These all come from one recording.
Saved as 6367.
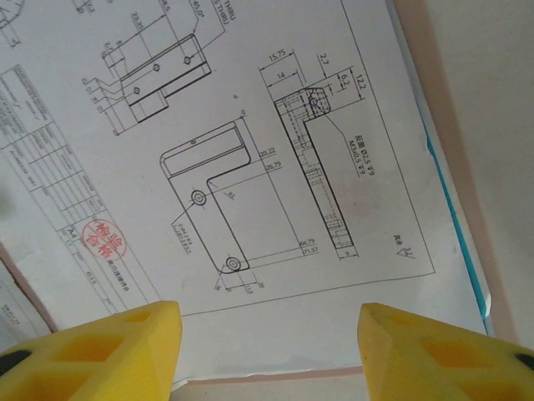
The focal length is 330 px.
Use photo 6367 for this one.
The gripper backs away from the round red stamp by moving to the right.
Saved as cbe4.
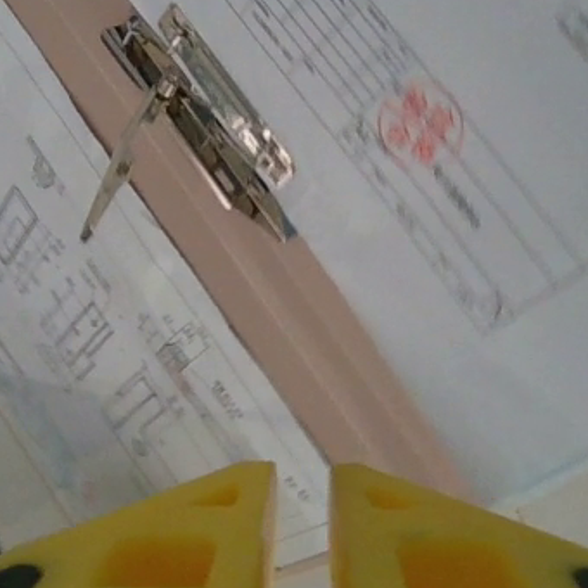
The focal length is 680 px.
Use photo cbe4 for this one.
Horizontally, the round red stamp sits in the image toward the right.
